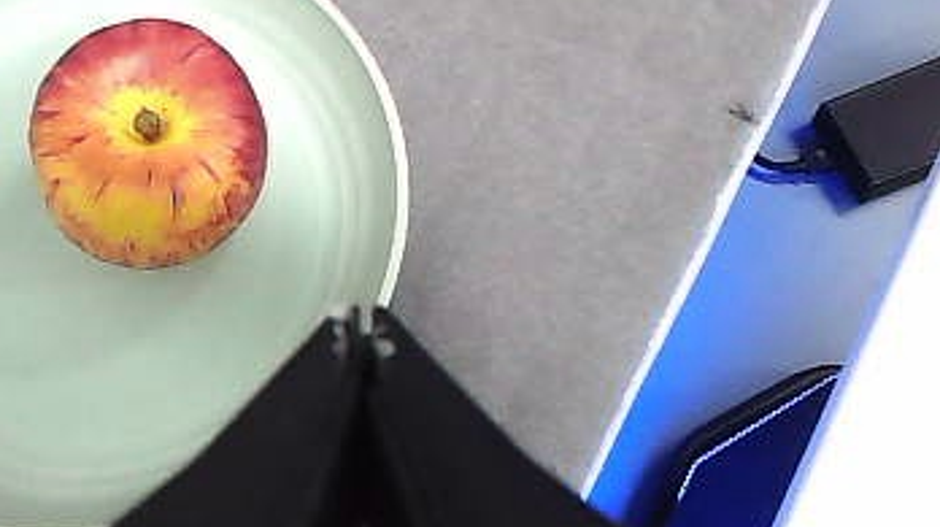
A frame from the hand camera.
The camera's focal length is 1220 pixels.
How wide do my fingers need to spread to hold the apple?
Around 2.5 inches, I'd say.

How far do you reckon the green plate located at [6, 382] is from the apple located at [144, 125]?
I get 4.2 inches.

